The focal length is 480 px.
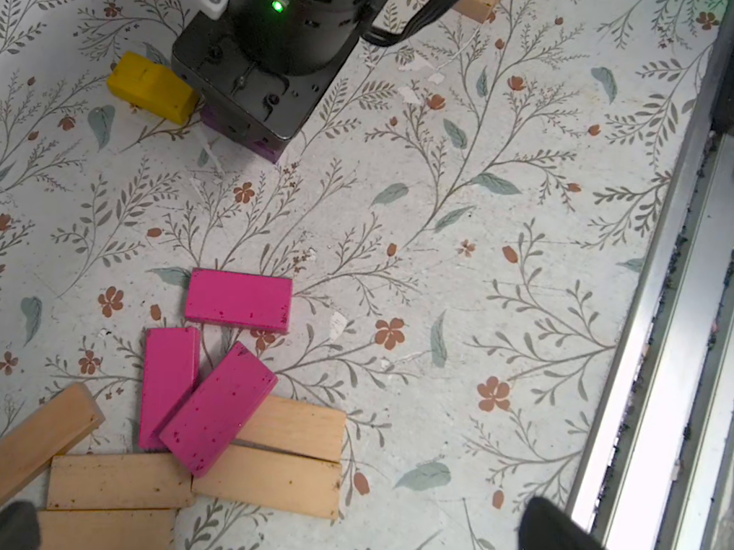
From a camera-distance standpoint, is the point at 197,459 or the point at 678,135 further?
the point at 678,135

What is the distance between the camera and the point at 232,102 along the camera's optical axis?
0.697 feet

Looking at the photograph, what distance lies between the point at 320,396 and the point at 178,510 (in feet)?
0.307

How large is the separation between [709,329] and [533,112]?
15.4 cm

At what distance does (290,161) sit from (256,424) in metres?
0.155

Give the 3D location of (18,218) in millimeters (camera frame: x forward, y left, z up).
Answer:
(278, 226, 34)

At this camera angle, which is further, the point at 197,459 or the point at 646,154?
the point at 646,154

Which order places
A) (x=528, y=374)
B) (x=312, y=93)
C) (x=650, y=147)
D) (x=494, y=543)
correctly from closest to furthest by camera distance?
(x=312, y=93), (x=494, y=543), (x=528, y=374), (x=650, y=147)

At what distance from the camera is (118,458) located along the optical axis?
23.7cm

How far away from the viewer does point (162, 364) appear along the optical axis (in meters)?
0.253

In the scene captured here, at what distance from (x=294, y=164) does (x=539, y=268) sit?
160 millimetres

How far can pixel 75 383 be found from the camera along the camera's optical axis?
24.5cm

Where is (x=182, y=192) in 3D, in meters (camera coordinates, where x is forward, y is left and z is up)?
(0.297, 0.120, 0.050)

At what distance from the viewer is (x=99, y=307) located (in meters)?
0.270

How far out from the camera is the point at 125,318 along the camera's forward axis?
0.271 meters

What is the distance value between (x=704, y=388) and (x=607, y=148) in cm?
14.1

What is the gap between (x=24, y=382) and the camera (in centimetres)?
25.2

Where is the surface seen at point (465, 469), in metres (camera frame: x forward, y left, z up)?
(0.276, -0.048, -0.095)

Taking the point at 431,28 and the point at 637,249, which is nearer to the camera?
the point at 637,249

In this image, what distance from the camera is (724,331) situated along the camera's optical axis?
1.044ft

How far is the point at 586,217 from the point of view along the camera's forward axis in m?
0.327

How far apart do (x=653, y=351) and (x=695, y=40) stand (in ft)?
0.698

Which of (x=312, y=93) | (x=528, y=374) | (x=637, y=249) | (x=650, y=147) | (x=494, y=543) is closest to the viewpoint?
(x=312, y=93)
